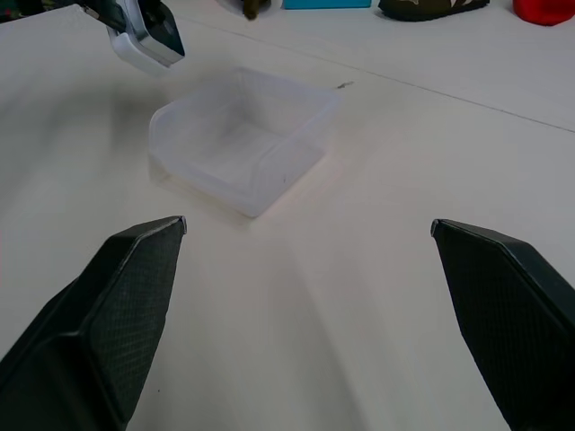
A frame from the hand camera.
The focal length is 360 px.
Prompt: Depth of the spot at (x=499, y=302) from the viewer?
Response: roughly 7.0 cm

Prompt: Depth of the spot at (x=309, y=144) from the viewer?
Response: roughly 28.0 cm

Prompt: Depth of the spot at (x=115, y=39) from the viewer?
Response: roughly 23.8 cm

